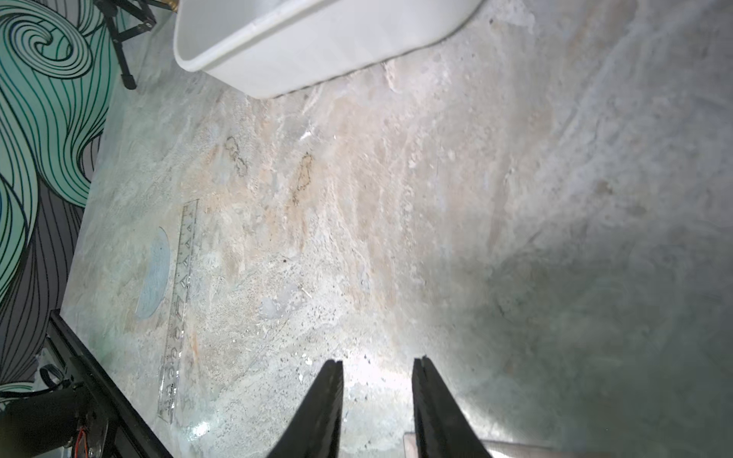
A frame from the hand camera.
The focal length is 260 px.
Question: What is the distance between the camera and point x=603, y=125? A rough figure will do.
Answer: Roughly 4 in

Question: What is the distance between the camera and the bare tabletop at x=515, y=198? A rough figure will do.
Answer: Roughly 5 in

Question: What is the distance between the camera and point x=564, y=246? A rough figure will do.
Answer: Roughly 4 in

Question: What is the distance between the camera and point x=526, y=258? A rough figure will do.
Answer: Roughly 5 in

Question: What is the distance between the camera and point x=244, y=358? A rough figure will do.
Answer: Roughly 8 in

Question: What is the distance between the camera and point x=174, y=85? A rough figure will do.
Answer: Roughly 14 in

